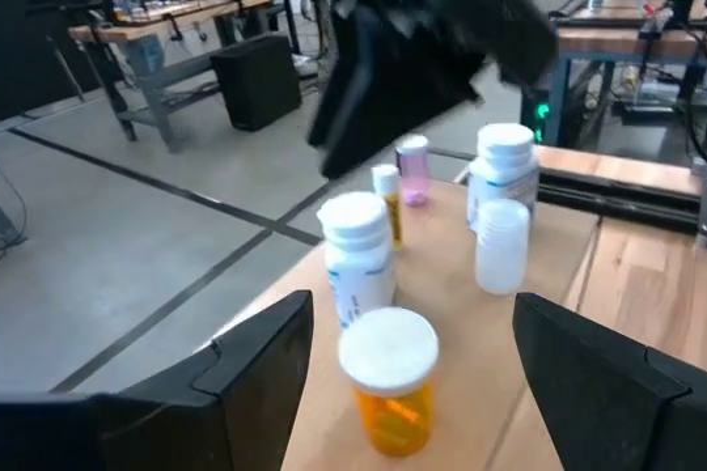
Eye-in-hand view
For the cap seen at [388, 347] to have a smaller x coordinate than the small white bottle seen at [504, 213], which way must the x-axis increase across the image: left or right?
right
Suppose the small white bottle seen at [504, 213] gets towed away from the cap seen at [388, 347]. Which side of the small white bottle seen at [504, 213] is at the back, right or left?
left
